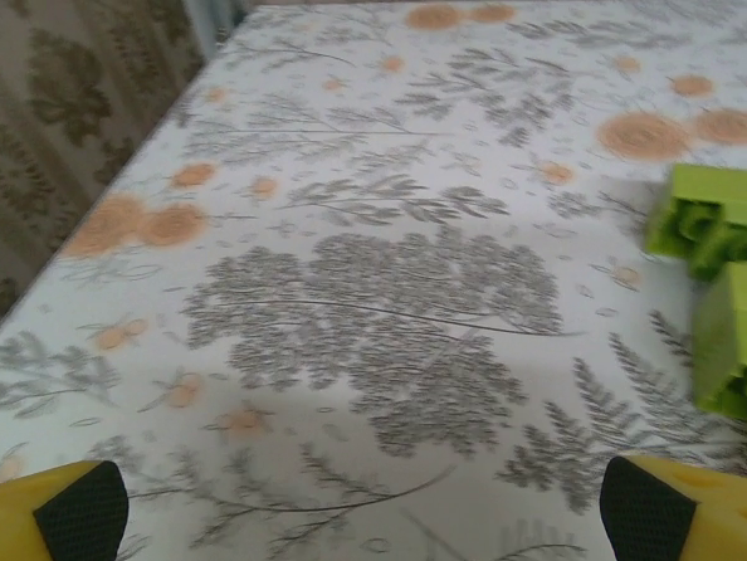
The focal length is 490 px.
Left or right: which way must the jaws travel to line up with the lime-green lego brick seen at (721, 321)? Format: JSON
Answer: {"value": "right"}
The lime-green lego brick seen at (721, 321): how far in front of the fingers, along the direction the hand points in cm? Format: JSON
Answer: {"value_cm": 6.8}
